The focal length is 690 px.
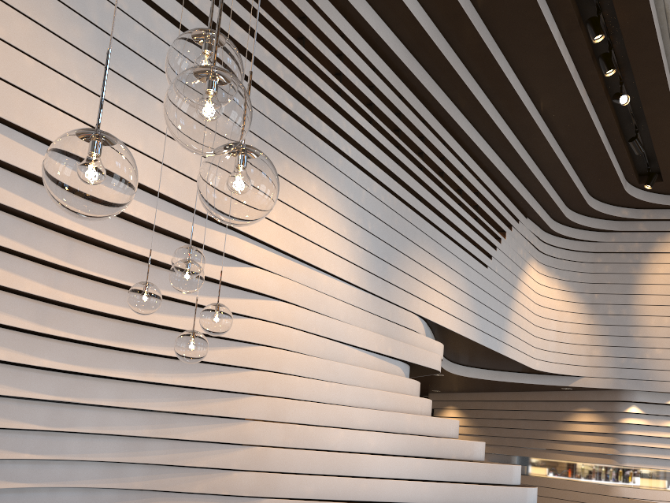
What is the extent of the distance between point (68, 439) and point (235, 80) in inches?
144

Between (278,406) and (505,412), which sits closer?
(278,406)

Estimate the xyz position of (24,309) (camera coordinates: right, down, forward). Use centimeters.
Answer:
(-167, 31, 374)

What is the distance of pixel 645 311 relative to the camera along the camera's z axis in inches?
453

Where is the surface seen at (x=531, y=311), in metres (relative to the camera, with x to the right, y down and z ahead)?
(3.18, 0.97, 11.15)

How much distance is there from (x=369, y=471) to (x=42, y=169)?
4.44 meters

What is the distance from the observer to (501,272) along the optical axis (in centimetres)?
980

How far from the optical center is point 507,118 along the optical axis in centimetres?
879

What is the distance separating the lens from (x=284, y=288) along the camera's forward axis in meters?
5.22

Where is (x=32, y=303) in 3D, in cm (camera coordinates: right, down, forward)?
(-165, 29, 380)

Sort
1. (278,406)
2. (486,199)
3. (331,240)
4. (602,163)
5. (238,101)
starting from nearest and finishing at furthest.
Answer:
(238,101)
(278,406)
(331,240)
(486,199)
(602,163)

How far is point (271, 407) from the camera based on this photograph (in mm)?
4961

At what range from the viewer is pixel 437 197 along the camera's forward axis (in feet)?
26.4

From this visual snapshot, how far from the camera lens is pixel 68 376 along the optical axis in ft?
13.7

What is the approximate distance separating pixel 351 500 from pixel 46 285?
8.90 ft

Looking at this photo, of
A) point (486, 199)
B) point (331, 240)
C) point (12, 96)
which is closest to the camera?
point (12, 96)

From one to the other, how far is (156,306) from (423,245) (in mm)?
4460

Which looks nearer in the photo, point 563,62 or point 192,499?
point 192,499

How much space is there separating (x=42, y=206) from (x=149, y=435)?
5.79ft

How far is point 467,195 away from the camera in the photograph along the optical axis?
893 centimetres

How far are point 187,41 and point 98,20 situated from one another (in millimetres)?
2681

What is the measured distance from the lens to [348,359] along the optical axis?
5.93 meters
